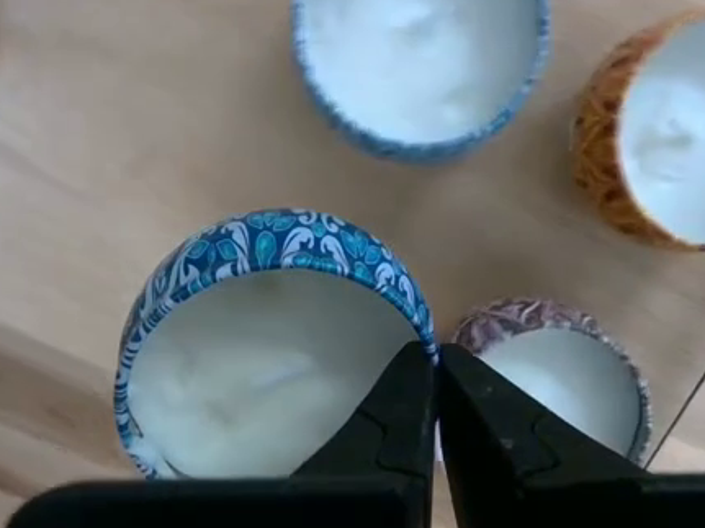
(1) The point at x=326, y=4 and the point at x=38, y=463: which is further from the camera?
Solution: It would be the point at x=38, y=463.
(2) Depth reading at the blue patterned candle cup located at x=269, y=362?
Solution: About 10.3 centimetres.
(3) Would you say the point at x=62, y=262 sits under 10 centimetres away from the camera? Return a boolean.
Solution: false
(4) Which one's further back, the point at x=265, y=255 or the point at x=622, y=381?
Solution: It's the point at x=622, y=381.
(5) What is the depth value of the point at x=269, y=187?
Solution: Somewhere near 16.1 centimetres.
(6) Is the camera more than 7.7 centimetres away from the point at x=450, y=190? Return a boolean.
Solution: true
